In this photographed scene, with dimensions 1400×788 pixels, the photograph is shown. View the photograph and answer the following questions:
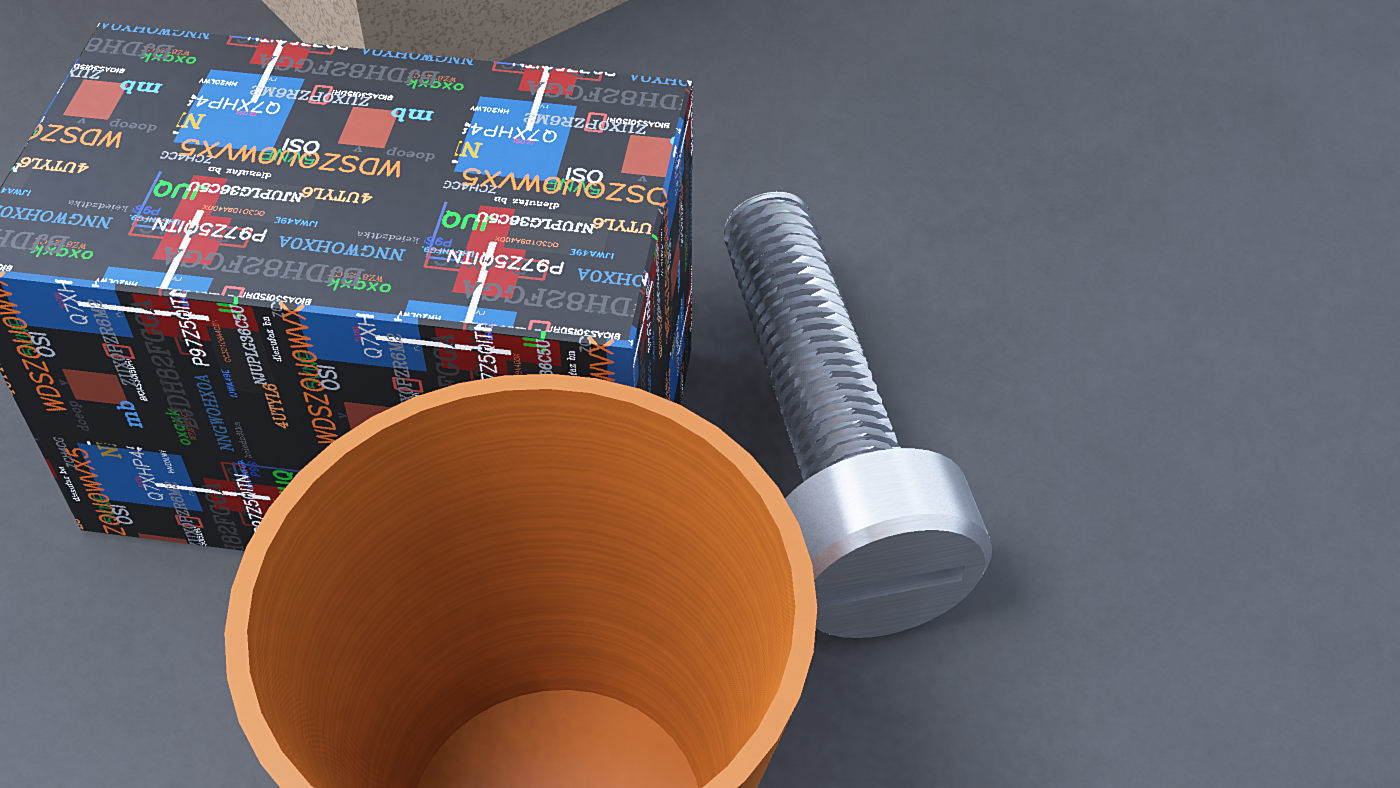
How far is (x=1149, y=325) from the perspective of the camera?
35.8 centimetres

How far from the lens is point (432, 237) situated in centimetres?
26.8

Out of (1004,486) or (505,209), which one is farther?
(1004,486)

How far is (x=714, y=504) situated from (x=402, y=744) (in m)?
0.07

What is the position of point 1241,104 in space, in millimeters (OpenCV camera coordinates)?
(135, -72, 405)

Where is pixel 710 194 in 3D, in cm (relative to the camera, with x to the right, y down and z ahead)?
(0.2, -4.7, 38.4)

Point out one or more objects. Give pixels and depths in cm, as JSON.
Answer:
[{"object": "box", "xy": [320, 257], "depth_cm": 26.5}]

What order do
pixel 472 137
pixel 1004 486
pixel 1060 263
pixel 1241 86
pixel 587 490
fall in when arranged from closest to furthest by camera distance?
1. pixel 587 490
2. pixel 472 137
3. pixel 1004 486
4. pixel 1060 263
5. pixel 1241 86

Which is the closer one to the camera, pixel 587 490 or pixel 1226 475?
pixel 587 490

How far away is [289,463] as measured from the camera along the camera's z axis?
29.2cm

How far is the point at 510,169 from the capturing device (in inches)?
10.97

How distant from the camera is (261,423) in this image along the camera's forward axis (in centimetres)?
28.4

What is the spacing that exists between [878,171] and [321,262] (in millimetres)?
166

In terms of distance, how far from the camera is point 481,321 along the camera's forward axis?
257 millimetres

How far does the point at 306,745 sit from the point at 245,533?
90 millimetres

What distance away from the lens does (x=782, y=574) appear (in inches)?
9.12

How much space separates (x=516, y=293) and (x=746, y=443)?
0.295 feet

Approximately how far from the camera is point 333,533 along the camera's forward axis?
244 mm
